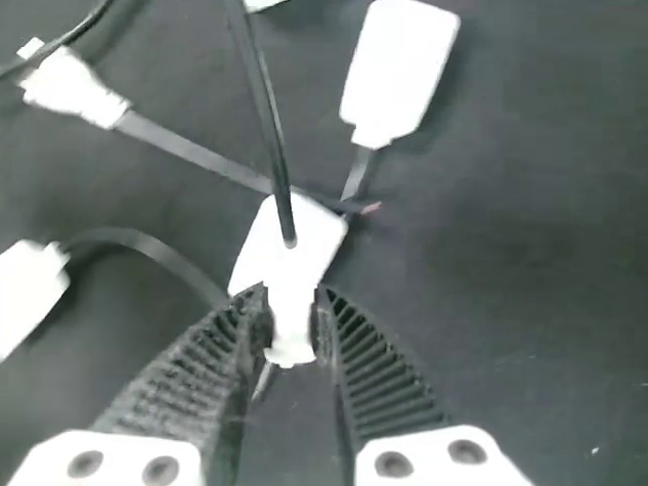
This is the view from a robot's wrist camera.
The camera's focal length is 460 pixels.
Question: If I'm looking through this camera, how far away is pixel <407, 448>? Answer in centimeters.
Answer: That's 7.7 cm.

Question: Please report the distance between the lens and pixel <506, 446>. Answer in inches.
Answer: Roughly 8.1 in from the viewpoint.

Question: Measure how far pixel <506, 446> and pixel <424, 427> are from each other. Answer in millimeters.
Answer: It comes to 147 mm.

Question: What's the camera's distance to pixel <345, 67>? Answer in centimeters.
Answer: About 20.7 cm.

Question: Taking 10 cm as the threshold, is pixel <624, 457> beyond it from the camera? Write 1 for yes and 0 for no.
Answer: 1

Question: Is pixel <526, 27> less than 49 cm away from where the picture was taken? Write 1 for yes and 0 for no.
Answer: 1

